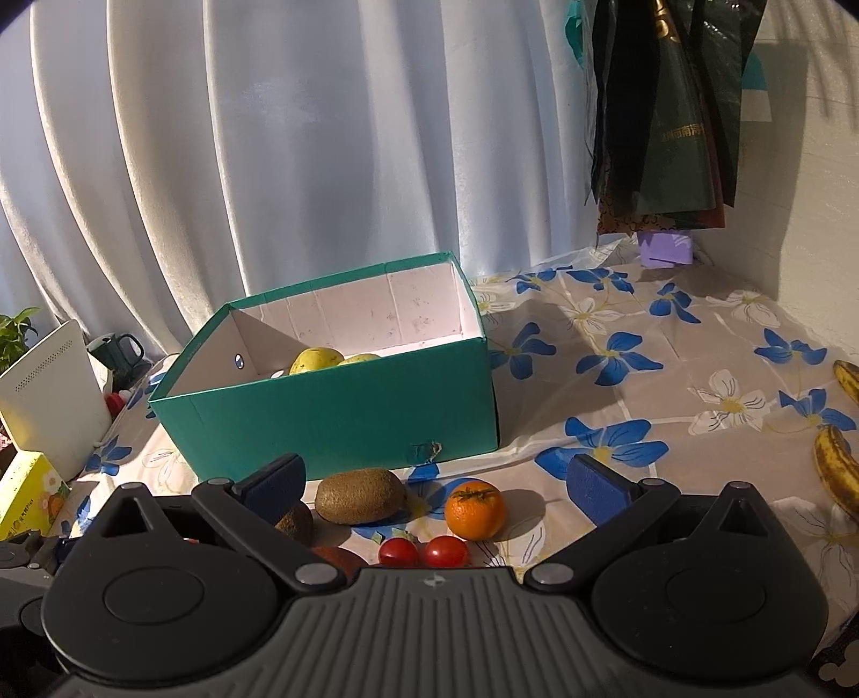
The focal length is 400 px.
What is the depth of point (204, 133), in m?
0.429
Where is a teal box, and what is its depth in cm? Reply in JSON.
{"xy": [228, 403], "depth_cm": 27.3}
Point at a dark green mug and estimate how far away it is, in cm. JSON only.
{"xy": [121, 357], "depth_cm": 55.7}
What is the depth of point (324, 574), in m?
0.056
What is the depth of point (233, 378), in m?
0.434
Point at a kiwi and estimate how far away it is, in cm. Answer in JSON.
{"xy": [368, 495], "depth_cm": 26.2}
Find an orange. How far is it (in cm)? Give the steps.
Location: (475, 510)
Edges: (444, 510), (506, 510)
Span in pixels = 506 - 444 = 62 px
True span ≈ 4.0 cm
Depth = focal length * true span / span in pixels = 400 * 4.0 / 62 = 25.8 cm
